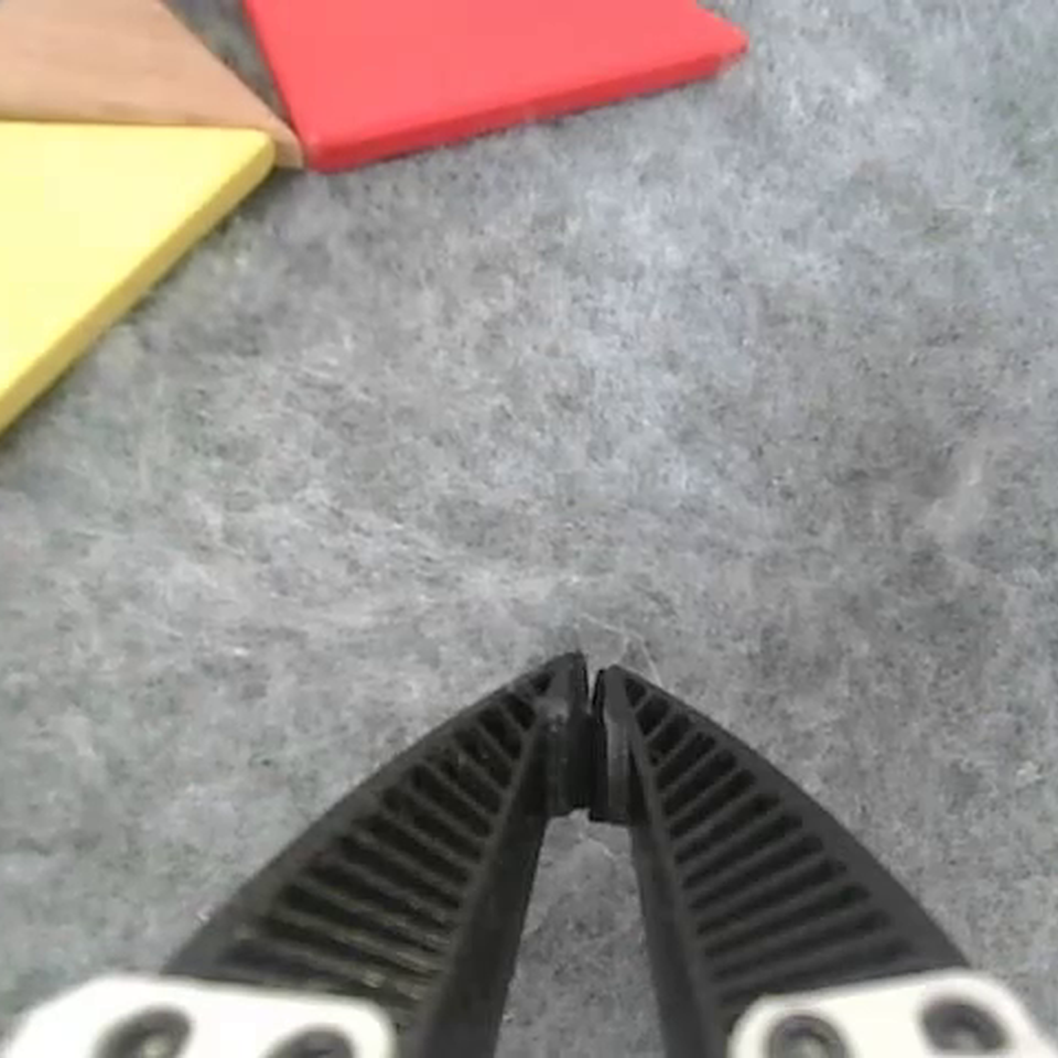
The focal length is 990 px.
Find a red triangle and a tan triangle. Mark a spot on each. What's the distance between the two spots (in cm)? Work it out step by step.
Red triangle: pixel (382, 78), depth ≈ 13.6 cm
Tan triangle: pixel (29, 60), depth ≈ 12.1 cm
Offset in the image plane ≈ 3.9 cm
Depth offset = 13.6 − 12.1 = 1.5 cm
Total distance = √(offset in the image plane² + depth offset²) = √(3.9² + 1.5²) = 4.2 cm
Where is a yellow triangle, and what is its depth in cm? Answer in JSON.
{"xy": [62, 219], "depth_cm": 12.0}
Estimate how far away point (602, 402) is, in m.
0.15
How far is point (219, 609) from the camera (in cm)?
12.9
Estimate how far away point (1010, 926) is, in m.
0.16
